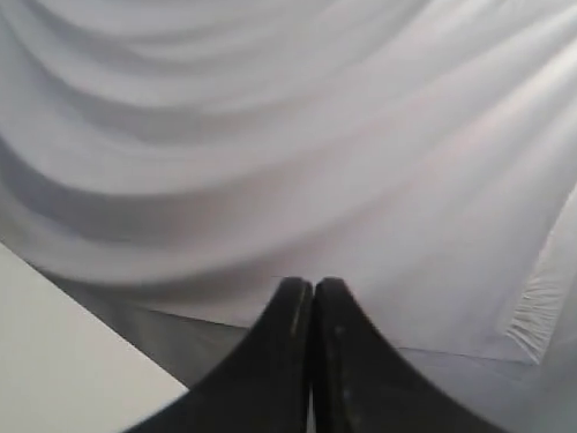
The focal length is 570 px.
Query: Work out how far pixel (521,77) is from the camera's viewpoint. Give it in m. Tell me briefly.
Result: About 1.10m.
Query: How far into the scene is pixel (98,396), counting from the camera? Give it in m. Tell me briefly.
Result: Around 0.90m.
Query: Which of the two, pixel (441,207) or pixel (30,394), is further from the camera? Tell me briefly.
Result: pixel (441,207)
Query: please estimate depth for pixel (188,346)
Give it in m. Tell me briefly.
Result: 1.58m or so.
